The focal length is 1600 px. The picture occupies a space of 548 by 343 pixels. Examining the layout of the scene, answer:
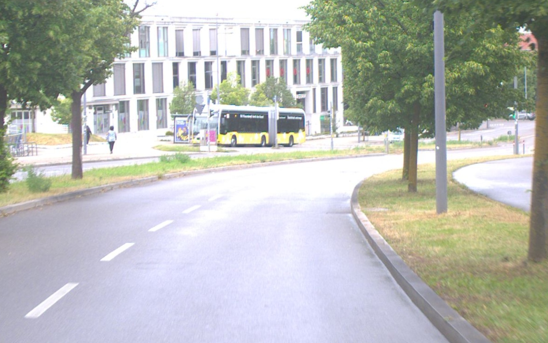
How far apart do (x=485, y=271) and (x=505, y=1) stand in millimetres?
3474

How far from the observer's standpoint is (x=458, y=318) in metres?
12.2

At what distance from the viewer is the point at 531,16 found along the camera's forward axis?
1510cm

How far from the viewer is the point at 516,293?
1428 centimetres

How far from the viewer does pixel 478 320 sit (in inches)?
484

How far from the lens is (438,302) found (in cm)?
1372

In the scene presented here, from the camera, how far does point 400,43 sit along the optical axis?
3421 cm

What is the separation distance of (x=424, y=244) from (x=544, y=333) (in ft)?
29.4

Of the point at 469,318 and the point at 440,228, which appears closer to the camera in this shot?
the point at 469,318

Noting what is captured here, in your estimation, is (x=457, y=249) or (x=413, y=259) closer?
(x=413, y=259)

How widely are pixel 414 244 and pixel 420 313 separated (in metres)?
6.89

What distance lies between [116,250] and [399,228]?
495cm

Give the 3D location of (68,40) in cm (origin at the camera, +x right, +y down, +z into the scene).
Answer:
(-456, -290, 3549)

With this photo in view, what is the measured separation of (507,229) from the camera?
22.5 meters

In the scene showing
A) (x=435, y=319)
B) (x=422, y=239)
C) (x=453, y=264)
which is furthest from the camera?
(x=422, y=239)

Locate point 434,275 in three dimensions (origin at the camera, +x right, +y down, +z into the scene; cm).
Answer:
(157, 102, 1584)

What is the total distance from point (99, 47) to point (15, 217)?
16.3 m

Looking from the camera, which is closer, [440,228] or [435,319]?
[435,319]

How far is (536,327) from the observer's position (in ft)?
38.9

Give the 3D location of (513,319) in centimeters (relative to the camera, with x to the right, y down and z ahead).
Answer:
(185, 113, 1247)

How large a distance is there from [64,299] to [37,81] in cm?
2140

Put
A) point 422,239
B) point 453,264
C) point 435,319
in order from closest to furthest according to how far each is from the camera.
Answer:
point 435,319
point 453,264
point 422,239

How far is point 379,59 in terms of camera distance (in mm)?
33735
